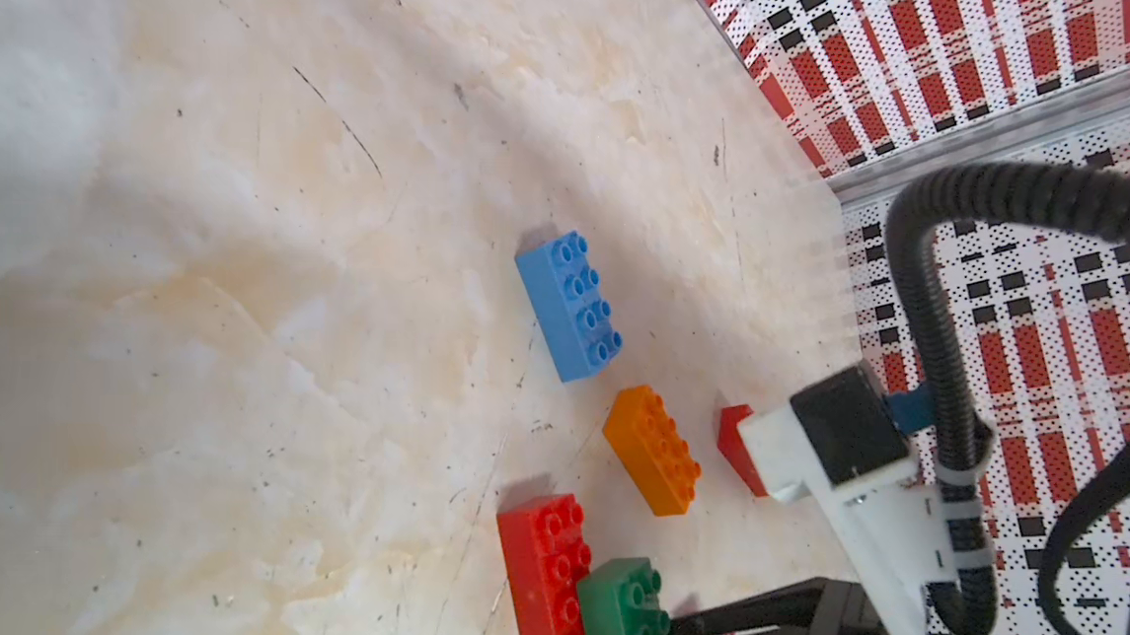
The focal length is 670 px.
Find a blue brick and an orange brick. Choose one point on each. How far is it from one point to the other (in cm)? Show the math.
Blue brick: at (559, 278), depth ≈ 31.8 cm
Orange brick: at (644, 439), depth ≈ 34.7 cm
Offset across the image ≈ 8.9 cm
Depth offset = 34.7 - 31.8 = 2.9 cm
Straight-line distance = √(offset across the image² + depth offset²) = √(8.9² + 2.9²) = 9.4 cm
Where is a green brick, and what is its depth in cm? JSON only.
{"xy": [625, 623], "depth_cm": 26.6}
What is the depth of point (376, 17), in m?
0.283
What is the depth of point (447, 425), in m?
0.267
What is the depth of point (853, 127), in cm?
83.5
